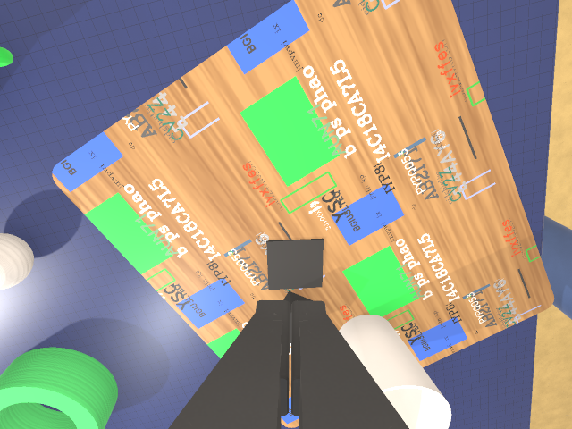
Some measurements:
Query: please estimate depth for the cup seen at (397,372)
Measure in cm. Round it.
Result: 28 cm.
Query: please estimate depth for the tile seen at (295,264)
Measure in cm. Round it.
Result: 33 cm.
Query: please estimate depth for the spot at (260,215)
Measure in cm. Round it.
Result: 31 cm.
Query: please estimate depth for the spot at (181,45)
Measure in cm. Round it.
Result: 26 cm.
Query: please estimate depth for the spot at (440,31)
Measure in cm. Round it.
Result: 26 cm.
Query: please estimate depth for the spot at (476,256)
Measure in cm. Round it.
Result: 34 cm.
